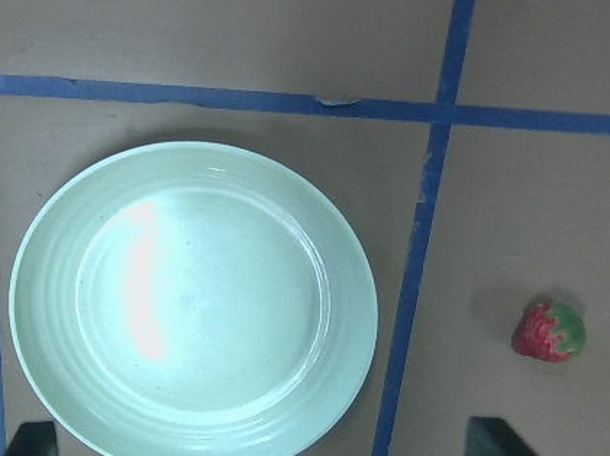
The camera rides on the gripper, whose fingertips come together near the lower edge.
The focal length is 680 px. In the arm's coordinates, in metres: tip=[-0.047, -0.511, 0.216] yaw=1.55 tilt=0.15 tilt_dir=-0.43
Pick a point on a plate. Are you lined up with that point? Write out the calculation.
Plate: at (194, 296)
Where the gripper would land: (265, 213)
Error right in the image ≈ -0.039 m
Error up in the image ≈ -0.049 m
Image right, in the arm's axes = (cos(yaw), sin(yaw)) = (cos(1.55), sin(1.55)) = (0.021, 1.000)
Image up, in the arm's axes = (-sin(yaw), cos(yaw)) = (-1.000, 0.021)
Move = error right × image right + error up × image up = -0.039 × (0.021, 1.000) + (-0.049) × (-1.000, 0.021) = (0.048, -0.040) m
New position = tip + move = (-0.047, -0.511) + (0.048, -0.040) = (0.001, -0.551) m
Distance to move = √(0.048² + (-0.040)²) = 0.062 m
Lined up (within 0.02 m)? 0.062 ≥ 0.02, so no
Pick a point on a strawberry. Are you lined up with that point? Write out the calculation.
Strawberry: at (549, 335)
Where the gripper would land: (265, 213)
Error right in the image ≈ 0.146 m
Error up in the image ≈ -0.060 m
Image right, in the arm's axes = (cos(yaw), sin(yaw)) = (cos(1.55), sin(1.55)) = (0.021, 1.000)
Image up, in the arm's axes = (-sin(yaw), cos(yaw)) = (-1.000, 0.021)
Move = error right × image right + error up × image up = 0.146 × (0.021, 1.000) + (-0.060) × (-1.000, 0.021) = (0.063, 0.145) m
New position = tip + move = (-0.047, -0.511) + (0.063, 0.145) = (0.016, -0.366) m
Distance to move = √(0.063² + 0.145²) = 0.158 m
Lined up (within 0.02 m)? 0.158 ≥ 0.02, so no
